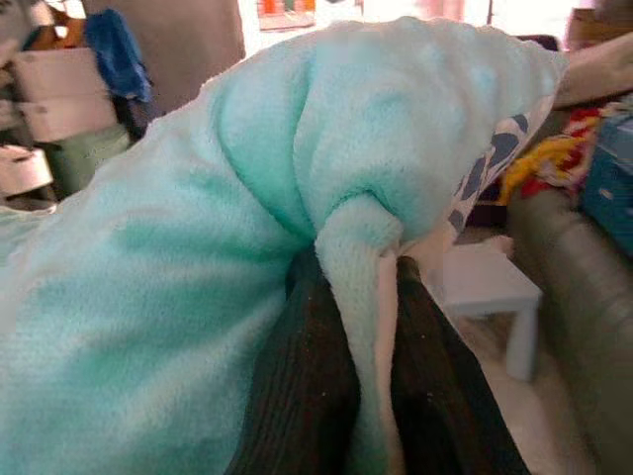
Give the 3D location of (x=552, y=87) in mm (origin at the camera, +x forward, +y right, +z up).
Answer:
(146, 86, 54)

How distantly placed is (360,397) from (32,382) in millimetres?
57

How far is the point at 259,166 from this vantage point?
0.319 ft

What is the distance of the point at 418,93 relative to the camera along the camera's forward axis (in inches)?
3.50

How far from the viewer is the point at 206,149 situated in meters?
0.101

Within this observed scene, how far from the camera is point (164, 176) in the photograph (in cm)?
9.8

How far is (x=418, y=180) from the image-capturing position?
7.6 centimetres

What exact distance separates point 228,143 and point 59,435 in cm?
6.9

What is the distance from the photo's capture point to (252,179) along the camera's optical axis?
9.8 cm

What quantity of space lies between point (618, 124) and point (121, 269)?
1165 millimetres

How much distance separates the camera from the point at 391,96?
85 millimetres

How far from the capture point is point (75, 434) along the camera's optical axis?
0.066m

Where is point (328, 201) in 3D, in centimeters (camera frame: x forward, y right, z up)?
(8.1, 0.2, 0.7)

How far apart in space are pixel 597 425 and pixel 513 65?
3.297 ft

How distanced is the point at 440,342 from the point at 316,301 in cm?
2.1

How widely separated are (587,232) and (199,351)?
1.134m

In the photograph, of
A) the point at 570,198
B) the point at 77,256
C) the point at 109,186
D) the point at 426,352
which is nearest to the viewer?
the point at 426,352

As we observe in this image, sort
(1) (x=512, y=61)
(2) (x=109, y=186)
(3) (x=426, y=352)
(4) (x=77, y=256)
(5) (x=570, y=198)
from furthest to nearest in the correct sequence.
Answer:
(5) (x=570, y=198) > (1) (x=512, y=61) > (2) (x=109, y=186) > (4) (x=77, y=256) > (3) (x=426, y=352)

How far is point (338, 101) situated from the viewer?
8.7 cm

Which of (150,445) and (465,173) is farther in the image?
(465,173)

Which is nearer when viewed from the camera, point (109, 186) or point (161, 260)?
point (161, 260)

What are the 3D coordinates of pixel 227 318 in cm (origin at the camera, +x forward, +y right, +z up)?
(8.4, -1.9, -1.7)

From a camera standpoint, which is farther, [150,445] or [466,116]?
[466,116]
